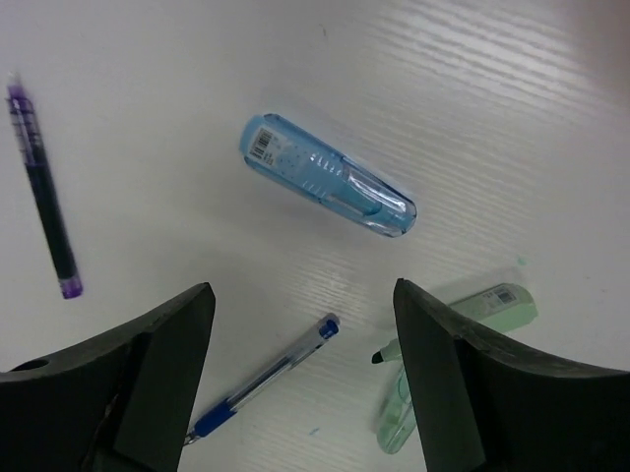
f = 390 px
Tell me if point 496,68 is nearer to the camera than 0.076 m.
nope
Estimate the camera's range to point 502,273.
0.188 m
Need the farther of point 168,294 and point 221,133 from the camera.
point 168,294
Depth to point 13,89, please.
0.196 m
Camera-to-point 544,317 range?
0.191 m
